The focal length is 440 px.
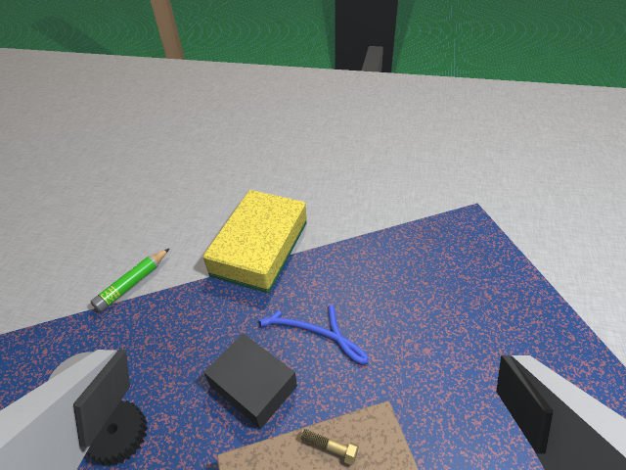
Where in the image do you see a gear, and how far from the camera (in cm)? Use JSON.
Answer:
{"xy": [119, 435], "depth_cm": 34.4}

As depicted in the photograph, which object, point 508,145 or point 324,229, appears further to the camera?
point 508,145

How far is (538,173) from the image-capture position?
568 mm

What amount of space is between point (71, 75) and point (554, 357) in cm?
87.6

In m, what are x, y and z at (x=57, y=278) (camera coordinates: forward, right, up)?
(0.477, -0.276, -0.047)

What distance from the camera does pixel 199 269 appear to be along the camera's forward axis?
47.8 centimetres

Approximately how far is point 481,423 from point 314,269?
0.211m

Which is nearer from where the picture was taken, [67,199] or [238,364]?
[238,364]

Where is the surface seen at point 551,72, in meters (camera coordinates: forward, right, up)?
(2.453, 1.325, 0.900)

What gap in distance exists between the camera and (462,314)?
1.392ft

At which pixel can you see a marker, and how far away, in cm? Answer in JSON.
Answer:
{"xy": [127, 281], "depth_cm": 45.1}

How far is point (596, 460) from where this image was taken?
79 mm

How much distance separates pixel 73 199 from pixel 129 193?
71 mm

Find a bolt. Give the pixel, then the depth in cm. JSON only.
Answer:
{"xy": [332, 446], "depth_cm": 31.0}

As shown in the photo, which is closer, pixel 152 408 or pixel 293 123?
pixel 152 408

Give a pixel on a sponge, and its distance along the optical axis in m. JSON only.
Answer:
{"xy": [256, 241], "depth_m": 0.456}

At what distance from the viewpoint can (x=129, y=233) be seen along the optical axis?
520mm

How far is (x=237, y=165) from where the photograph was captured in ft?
1.979

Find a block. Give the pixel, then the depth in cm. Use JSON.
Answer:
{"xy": [251, 380], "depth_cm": 35.9}

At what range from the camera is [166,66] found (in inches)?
32.44

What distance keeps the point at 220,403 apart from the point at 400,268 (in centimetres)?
22.2

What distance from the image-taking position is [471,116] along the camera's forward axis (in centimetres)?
66.7
